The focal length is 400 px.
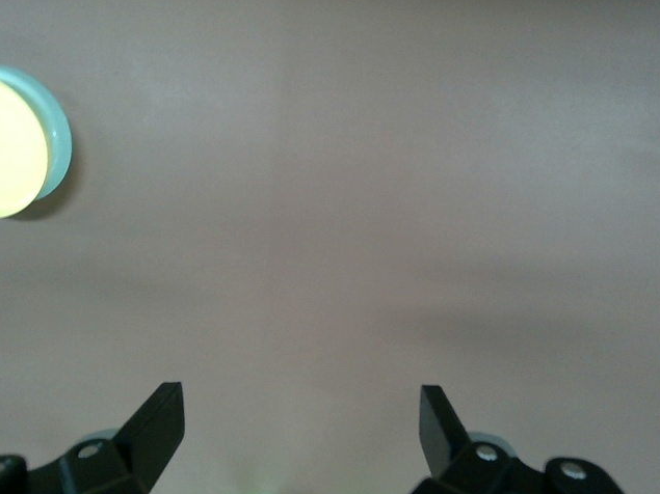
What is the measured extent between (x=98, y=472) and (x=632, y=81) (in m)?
0.670

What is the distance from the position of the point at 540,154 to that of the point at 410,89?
19.7cm

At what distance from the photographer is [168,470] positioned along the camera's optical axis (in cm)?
66.0

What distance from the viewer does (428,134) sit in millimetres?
536

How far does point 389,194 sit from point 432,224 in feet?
0.245

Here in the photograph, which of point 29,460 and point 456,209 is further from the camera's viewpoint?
point 29,460

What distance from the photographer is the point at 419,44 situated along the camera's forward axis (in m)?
0.515

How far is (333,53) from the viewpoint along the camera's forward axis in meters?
0.520

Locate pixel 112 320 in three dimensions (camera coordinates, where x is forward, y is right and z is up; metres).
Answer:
(0.607, -0.329, -0.111)

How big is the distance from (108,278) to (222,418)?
0.915 ft

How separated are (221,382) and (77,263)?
278 millimetres

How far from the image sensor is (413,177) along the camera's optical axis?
548 millimetres

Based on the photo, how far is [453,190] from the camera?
0.550m

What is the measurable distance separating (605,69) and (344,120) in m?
0.343

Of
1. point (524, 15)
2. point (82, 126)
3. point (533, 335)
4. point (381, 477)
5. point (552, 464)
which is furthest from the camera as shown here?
point (381, 477)

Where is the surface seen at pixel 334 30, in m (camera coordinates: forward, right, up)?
(0.514, 0.005, 0.278)

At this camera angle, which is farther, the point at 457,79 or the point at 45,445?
the point at 45,445

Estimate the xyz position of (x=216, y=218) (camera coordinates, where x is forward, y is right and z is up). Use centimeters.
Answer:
(56.8, -16.0, 4.0)

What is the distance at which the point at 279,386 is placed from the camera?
2.036 feet

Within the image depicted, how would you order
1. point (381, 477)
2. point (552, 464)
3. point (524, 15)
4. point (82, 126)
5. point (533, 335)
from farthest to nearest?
point (381, 477) → point (533, 335) → point (82, 126) → point (524, 15) → point (552, 464)

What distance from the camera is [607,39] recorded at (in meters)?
0.506

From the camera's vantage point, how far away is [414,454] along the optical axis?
637 millimetres

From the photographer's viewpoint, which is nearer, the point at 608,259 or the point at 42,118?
the point at 42,118
